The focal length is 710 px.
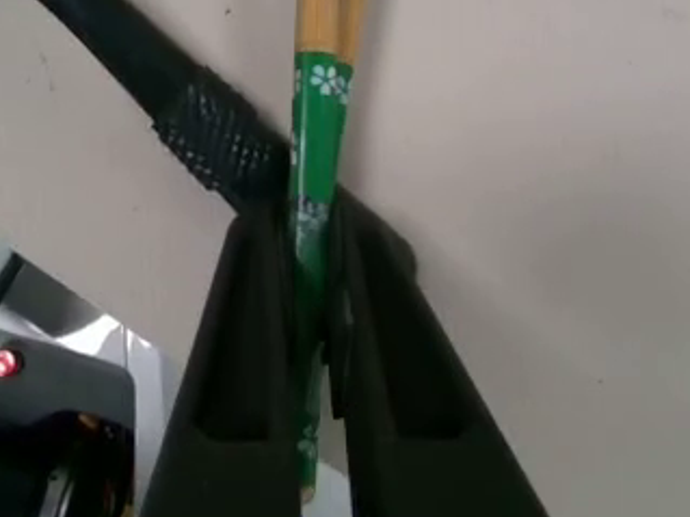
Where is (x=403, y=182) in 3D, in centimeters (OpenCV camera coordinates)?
(1.1, -1.4, 13.1)

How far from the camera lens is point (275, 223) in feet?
0.377

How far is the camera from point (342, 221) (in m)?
0.114

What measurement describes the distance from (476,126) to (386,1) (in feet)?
0.094

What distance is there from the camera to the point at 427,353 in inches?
3.62

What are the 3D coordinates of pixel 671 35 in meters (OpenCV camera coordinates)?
(0.060, -0.041, 0.137)

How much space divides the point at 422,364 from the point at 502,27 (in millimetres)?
73

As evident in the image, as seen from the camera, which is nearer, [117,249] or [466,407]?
[466,407]

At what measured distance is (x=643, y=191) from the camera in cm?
13.7

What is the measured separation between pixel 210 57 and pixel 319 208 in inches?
1.43

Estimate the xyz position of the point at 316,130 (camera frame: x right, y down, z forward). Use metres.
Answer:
(-0.004, -0.020, 0.113)

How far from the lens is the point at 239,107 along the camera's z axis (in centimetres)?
11.9

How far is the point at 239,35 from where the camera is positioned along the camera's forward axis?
12.6 cm

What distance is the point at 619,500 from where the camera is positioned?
0.448ft

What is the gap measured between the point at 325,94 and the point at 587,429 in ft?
0.257

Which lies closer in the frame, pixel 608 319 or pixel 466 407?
pixel 466 407

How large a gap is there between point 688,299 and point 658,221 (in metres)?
0.015

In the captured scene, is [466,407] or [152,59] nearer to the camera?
[466,407]

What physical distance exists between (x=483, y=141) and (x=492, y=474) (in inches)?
2.88

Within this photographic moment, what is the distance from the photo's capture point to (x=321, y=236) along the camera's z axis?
11.5 centimetres

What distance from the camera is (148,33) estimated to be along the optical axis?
11.6 centimetres
